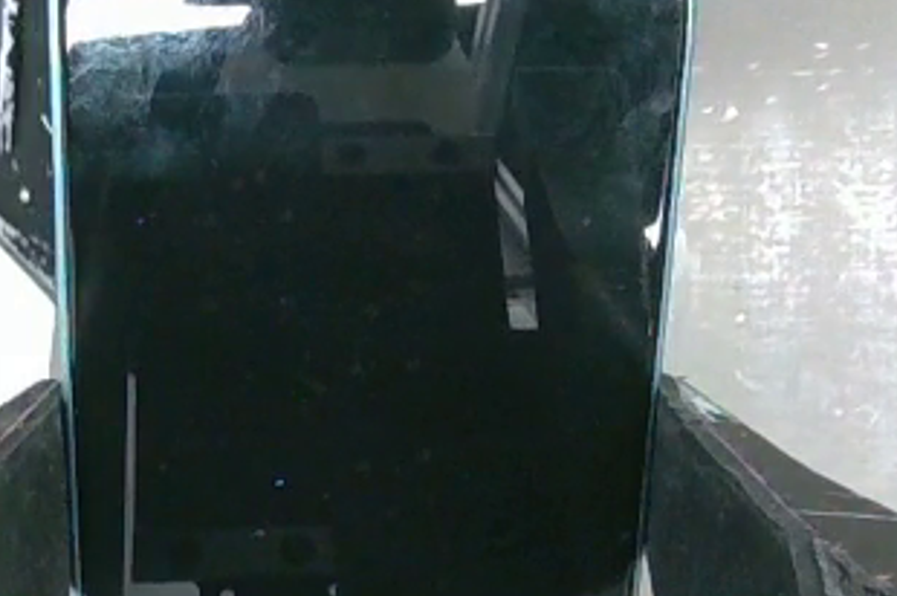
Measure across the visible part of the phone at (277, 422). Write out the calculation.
Actual size ≈ 6.8 cm
Edge pixels: (70, 422), (649, 422)
Size in the image = 649 - 70 = 579 px
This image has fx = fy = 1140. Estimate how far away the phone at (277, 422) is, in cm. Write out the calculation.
Depth = focal length * actual size / size in the image = 1140 * 6.8 / 579 = 13.4 cm
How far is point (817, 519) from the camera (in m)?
0.10
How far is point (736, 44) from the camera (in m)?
0.30
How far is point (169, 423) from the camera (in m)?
0.13
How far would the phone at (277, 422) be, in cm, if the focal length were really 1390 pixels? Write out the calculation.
Depth = focal length * actual size / size in the image = 1390 * 6.8 / 579 = 16.3 cm
